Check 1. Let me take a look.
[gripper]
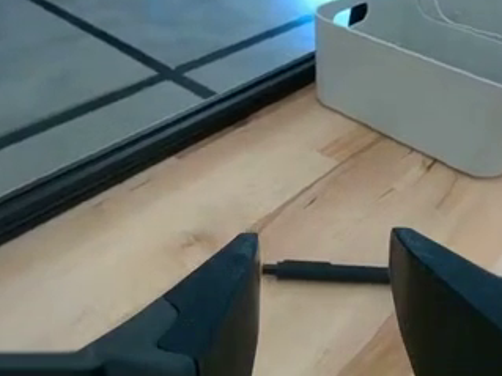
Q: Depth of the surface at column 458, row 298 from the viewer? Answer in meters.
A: 0.07 m
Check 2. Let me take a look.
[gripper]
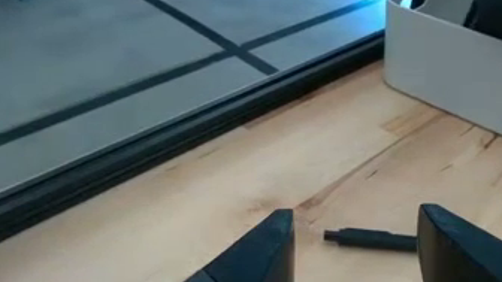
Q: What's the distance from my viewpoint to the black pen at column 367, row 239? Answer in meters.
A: 0.29 m
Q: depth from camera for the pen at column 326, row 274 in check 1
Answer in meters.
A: 0.30 m
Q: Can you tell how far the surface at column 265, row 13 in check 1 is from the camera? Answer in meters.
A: 2.69 m
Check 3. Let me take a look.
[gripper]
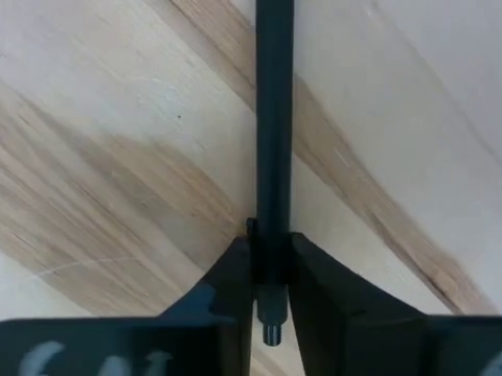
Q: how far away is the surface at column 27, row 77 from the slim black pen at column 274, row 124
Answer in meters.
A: 0.06 m
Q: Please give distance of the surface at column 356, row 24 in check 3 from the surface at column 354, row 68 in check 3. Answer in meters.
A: 0.01 m
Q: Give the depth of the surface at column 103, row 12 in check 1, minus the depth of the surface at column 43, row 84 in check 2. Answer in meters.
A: 0.65 m
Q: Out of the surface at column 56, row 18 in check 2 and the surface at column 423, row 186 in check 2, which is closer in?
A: The surface at column 423, row 186 in check 2
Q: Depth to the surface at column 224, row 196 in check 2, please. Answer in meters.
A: 0.33 m
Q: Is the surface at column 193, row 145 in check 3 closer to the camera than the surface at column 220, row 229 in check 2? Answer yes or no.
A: Yes
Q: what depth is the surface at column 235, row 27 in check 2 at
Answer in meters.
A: 2.38 m
